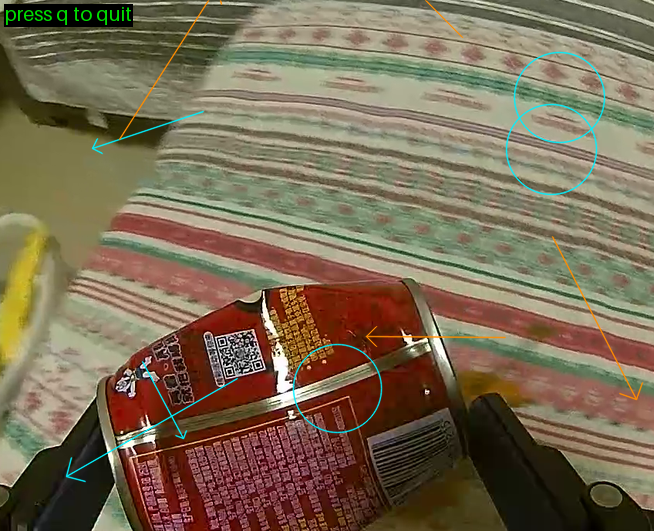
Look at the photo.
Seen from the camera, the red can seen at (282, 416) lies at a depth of 3.6 in.
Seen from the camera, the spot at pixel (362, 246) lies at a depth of 9.5 in.
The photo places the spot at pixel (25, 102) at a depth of 32.5 in.
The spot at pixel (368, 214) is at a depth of 9.9 in.
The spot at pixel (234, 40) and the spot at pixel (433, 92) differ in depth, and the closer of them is the spot at pixel (433, 92).
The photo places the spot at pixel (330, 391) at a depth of 3.7 in.
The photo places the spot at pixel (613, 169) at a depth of 9.5 in.
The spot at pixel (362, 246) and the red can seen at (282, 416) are 6.2 in apart.
